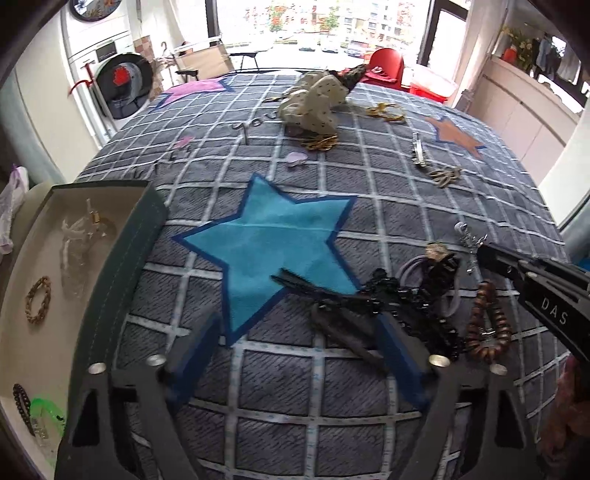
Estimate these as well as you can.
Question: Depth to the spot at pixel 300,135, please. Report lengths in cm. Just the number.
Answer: 21.9

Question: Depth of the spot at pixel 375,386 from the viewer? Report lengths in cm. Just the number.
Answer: 10.4

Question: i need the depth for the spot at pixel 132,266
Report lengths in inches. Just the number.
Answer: 5.0

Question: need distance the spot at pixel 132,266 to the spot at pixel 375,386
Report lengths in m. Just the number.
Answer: 0.170

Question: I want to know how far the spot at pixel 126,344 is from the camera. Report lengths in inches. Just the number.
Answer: 4.3

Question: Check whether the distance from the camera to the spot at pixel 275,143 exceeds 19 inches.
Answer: No

